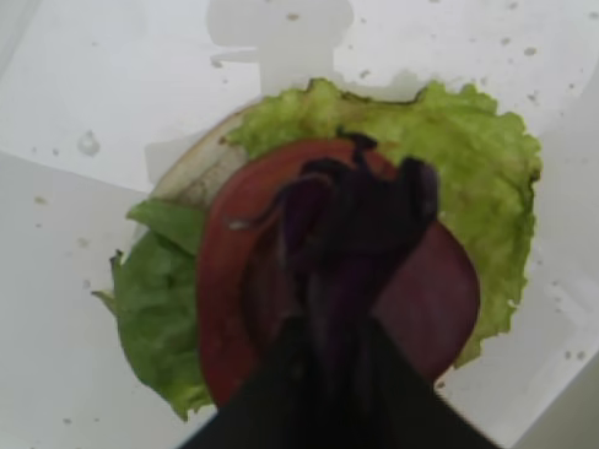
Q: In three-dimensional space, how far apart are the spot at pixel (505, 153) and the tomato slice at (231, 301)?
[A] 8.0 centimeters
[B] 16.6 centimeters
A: [A]
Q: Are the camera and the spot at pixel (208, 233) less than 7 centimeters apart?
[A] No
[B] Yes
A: [A]
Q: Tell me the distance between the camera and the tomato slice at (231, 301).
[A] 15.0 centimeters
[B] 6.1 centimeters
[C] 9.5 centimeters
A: [A]
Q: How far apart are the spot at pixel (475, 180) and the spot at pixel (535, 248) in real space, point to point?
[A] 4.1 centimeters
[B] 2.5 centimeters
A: [A]
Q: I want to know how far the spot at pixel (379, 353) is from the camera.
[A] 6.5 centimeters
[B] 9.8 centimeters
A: [B]
